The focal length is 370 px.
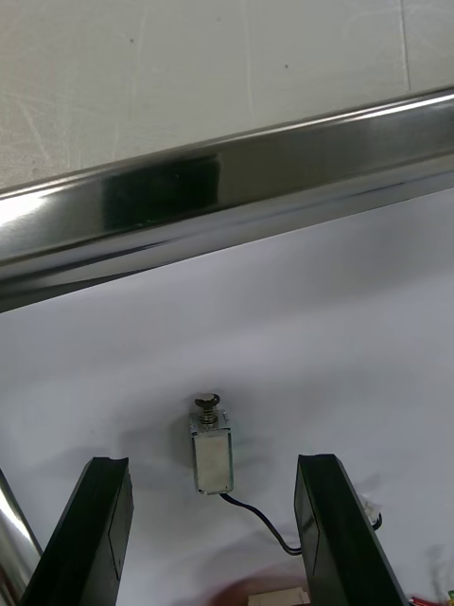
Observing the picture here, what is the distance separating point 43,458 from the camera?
10.6 centimetres

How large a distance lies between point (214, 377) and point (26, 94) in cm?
8.5

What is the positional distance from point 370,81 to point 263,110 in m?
0.03

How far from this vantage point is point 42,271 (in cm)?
7.1

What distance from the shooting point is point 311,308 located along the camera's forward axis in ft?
0.35

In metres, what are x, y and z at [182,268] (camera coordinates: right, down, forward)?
(-0.010, -0.007, 0.099)

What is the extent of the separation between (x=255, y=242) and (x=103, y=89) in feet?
0.17

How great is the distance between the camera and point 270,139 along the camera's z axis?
66 mm

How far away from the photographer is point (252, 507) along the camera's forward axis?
0.11 metres

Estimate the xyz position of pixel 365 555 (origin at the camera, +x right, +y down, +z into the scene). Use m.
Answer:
(0.028, 0.050, 0.070)

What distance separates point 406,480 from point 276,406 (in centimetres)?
6.0

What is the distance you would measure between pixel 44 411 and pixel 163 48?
0.10 metres

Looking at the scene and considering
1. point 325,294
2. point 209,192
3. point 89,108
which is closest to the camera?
point 209,192

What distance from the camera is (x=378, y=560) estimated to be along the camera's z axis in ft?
0.23

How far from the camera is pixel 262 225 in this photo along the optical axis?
88 mm

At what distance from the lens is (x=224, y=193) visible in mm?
67

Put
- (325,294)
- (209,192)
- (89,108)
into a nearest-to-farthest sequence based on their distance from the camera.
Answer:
(209,192), (89,108), (325,294)

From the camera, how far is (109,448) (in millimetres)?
109

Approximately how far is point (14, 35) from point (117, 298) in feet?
0.21

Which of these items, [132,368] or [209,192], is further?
[132,368]

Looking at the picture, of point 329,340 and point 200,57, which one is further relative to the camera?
point 329,340

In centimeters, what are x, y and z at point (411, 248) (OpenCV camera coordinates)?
(5.6, -1.3, 10.7)

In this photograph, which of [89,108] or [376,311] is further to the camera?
[376,311]
